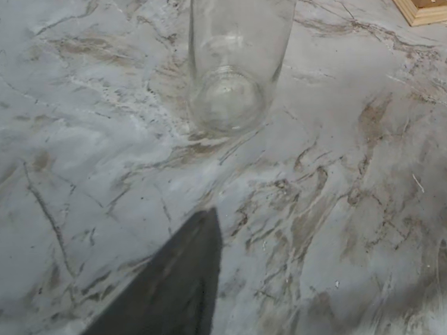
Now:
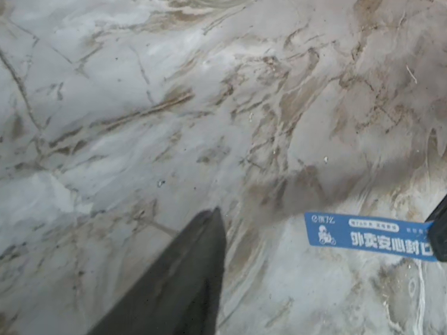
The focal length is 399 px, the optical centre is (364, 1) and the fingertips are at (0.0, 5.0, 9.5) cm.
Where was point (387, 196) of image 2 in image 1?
[399, 319]
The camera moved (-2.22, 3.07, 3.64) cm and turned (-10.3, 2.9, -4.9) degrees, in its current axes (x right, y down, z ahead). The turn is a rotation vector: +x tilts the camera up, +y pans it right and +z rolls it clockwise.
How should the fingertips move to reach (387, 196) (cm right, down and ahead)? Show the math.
Same point in image 1: (399, 319)
Lens distortion: small, but non-square pixels can throw off triangulation
Depth ≈ 28.1 cm
Right of the camera ≈ 1.6 cm
Down from the camera ≈ 12.9 cm
From the fingertips = (right, down, depth) - fingertips = (1.6, 12.9, 28.1) - (0.0, 5.0, 9.5) = (1.6, 7.9, 18.6) cm
If I closed now, would that point be between the fingertips? no
